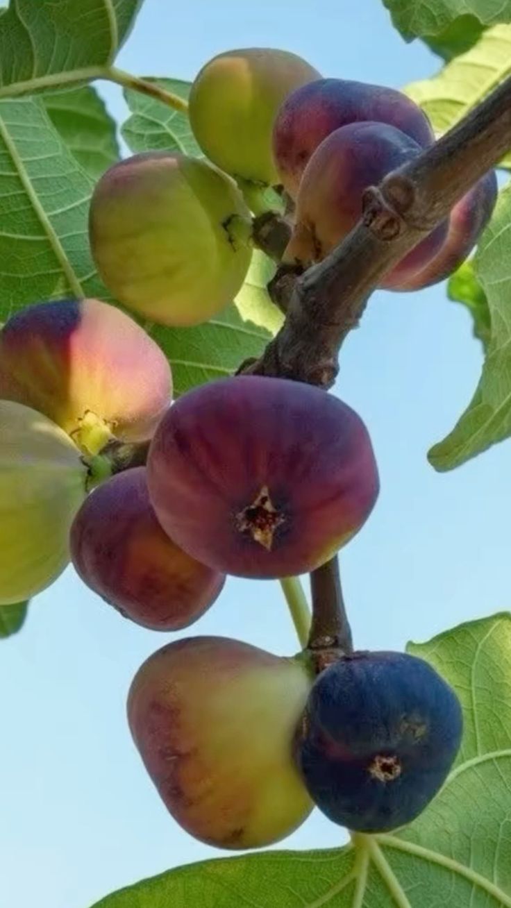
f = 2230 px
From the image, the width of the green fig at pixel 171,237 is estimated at 3.9 cm.
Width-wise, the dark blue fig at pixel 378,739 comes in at 3.7 cm.
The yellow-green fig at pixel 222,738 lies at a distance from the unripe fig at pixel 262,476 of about 7.1 cm.
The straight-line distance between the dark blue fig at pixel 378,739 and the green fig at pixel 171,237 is 14.9 cm.
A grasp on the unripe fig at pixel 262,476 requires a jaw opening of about 4.4 cm.
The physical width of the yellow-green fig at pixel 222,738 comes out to 4.6 cm.
